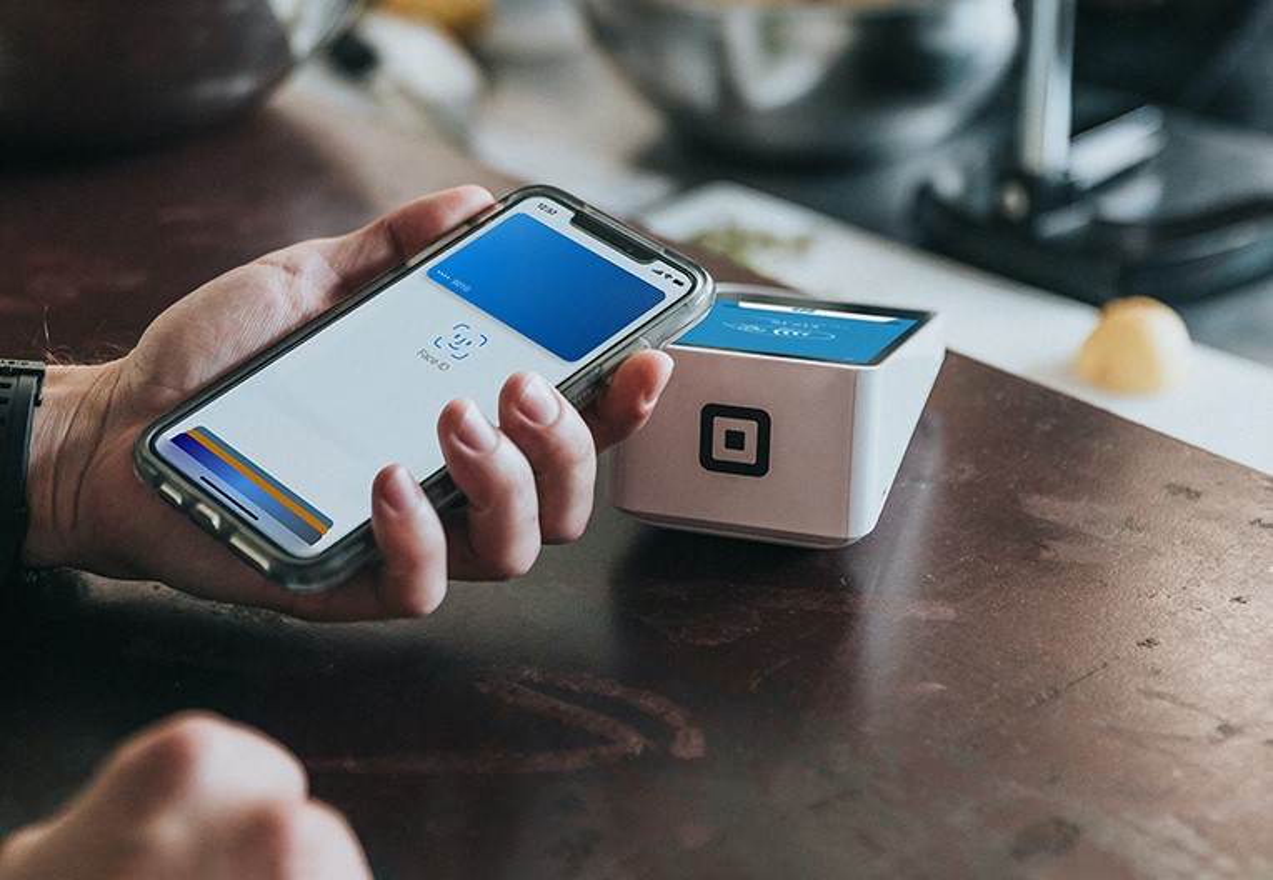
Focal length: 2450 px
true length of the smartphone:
15.8cm
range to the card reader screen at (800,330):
73.0cm
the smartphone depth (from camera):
71.3cm
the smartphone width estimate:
6.7cm
